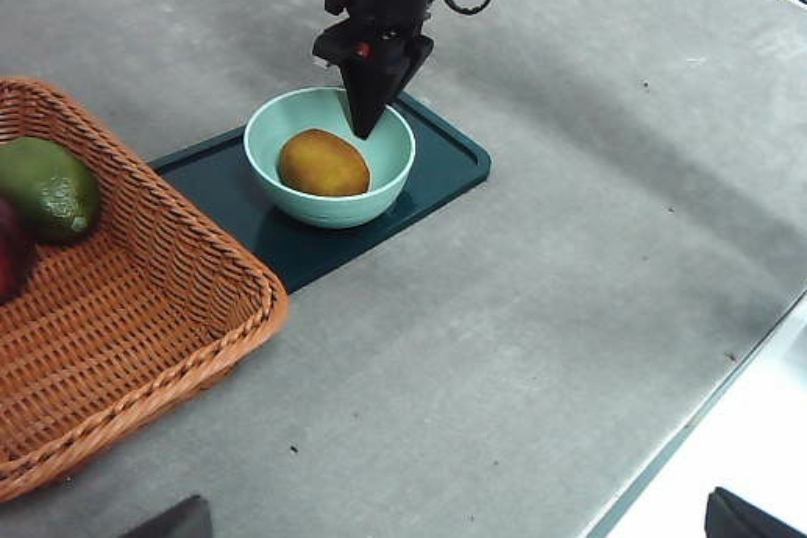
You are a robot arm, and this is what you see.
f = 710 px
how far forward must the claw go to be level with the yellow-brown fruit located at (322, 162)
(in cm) Close to 41.8cm.
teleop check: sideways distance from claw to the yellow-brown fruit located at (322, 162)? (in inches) It's 4.0in to the left.
